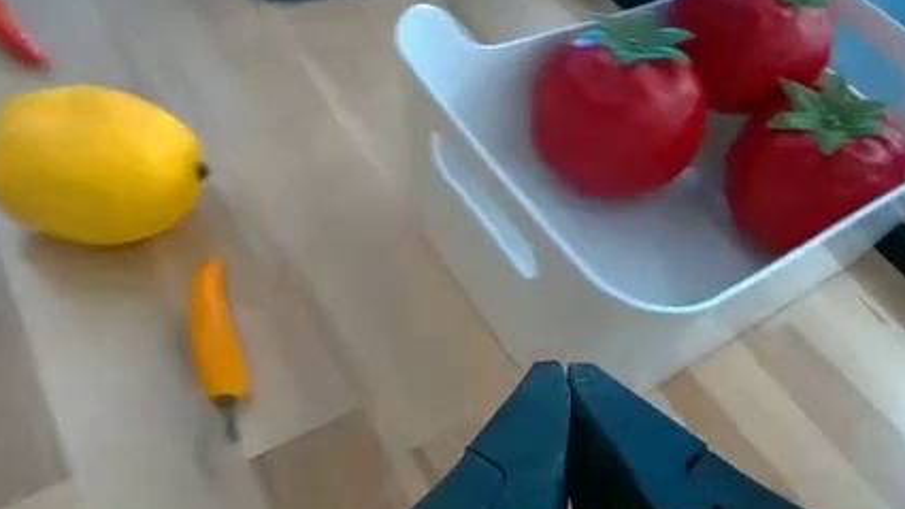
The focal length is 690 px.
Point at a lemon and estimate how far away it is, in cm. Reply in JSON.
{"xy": [88, 167], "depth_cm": 21.7}
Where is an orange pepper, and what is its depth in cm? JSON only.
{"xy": [216, 350], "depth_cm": 21.9}
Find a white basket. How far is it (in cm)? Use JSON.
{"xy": [533, 239], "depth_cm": 18.7}
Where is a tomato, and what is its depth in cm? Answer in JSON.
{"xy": [818, 156], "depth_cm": 24.4}
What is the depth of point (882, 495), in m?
0.241
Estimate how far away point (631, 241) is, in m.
0.284
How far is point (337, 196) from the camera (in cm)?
27.7
